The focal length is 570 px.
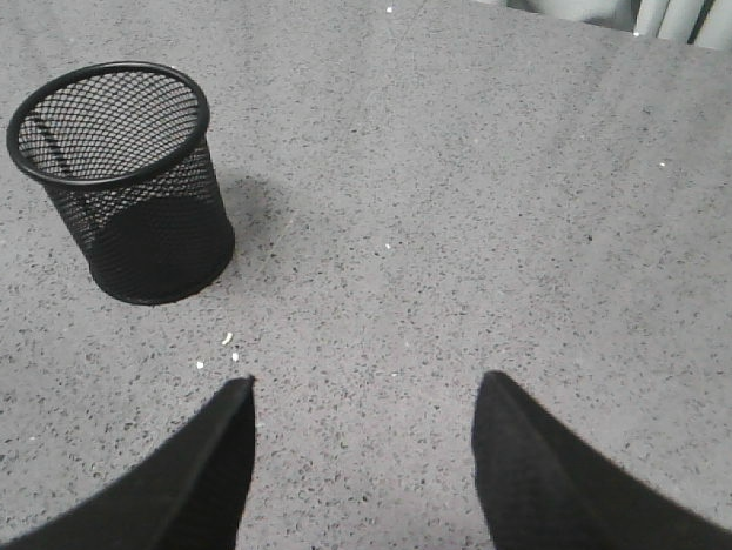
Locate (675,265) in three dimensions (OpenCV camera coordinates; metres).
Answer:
(0.187, -0.006, 0.350)

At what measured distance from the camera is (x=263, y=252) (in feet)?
1.144

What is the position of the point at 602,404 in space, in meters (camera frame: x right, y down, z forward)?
(0.120, 0.066, 0.294)

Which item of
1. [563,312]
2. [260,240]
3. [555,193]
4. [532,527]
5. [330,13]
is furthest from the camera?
[330,13]

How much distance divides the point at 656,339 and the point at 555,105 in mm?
208

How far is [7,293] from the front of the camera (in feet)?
1.067

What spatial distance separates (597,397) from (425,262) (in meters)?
0.119

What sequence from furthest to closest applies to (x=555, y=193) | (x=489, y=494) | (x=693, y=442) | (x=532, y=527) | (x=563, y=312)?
(x=555, y=193)
(x=563, y=312)
(x=693, y=442)
(x=489, y=494)
(x=532, y=527)

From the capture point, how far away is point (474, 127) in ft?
1.393

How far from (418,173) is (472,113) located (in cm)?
8.0

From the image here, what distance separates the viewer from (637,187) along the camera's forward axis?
38.9 centimetres

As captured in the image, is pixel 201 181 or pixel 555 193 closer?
pixel 201 181

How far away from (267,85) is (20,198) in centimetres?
19.1

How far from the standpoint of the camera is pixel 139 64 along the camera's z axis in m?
0.293

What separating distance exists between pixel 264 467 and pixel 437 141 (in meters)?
0.255

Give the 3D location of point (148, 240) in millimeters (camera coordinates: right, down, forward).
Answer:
(-109, -17, 290)

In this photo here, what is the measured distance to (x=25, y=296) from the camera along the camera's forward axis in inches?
12.77

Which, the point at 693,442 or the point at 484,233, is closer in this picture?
the point at 693,442

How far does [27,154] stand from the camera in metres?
0.267

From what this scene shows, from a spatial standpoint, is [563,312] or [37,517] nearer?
[37,517]

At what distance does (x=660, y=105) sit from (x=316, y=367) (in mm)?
343

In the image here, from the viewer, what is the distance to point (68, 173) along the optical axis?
31.2 cm

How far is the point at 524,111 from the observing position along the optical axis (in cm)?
43.7
